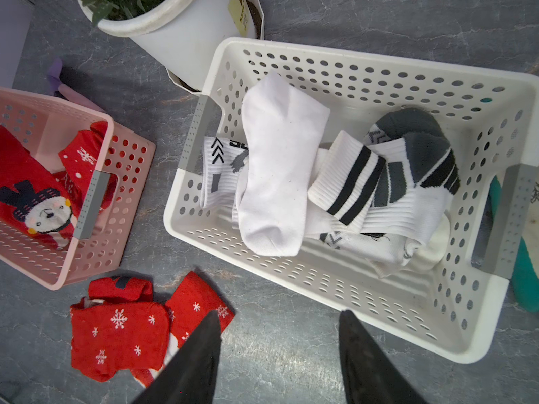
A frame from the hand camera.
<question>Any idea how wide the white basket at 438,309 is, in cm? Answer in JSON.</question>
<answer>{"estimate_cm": 20.7}</answer>
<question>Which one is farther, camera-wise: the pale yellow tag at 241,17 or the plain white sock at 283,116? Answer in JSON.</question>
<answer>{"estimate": "pale yellow tag"}</answer>
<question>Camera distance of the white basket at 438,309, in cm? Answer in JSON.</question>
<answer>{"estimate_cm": 21.0}</answer>
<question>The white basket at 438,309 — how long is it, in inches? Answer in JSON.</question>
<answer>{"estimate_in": 11.5}</answer>
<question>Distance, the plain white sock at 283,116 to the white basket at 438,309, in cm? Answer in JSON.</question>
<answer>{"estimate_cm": 22.6}</answer>
